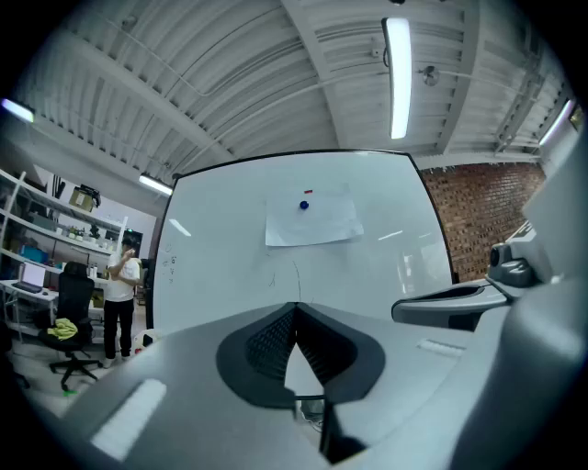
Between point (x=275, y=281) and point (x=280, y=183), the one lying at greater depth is point (x=280, y=183).
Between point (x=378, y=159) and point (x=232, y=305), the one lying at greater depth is point (x=378, y=159).
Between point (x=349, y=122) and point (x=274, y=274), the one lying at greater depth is point (x=349, y=122).
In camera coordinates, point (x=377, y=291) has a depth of 0.338 meters.
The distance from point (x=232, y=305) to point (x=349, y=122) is 1.957 meters.
